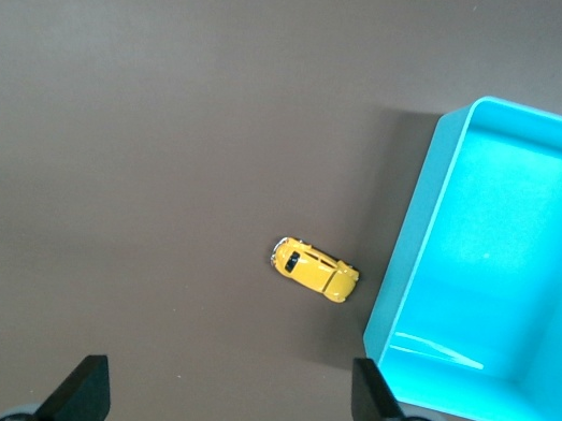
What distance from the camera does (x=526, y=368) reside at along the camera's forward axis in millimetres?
533

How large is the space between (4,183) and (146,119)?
0.20 metres

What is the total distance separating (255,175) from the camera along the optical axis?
504 millimetres

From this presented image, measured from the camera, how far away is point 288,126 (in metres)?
0.49

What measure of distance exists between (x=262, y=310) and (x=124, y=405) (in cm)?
24.0

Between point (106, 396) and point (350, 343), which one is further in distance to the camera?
point (350, 343)

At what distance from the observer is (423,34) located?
0.48 meters

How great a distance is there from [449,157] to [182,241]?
0.32 meters

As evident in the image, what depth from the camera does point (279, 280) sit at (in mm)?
529

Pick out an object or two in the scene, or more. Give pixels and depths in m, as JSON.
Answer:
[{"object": "car", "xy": [315, 269], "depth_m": 0.493}]

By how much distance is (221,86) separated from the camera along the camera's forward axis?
485mm

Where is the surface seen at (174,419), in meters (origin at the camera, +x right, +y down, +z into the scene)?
(-0.148, 0.290, 0.564)

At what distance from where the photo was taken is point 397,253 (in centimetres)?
48.5

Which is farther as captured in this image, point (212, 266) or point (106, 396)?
point (212, 266)

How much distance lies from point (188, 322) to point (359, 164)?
0.973 feet

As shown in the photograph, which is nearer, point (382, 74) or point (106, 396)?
point (106, 396)

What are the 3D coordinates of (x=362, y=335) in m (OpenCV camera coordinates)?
(0.105, 0.163, 0.542)

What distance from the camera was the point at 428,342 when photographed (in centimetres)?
54.3
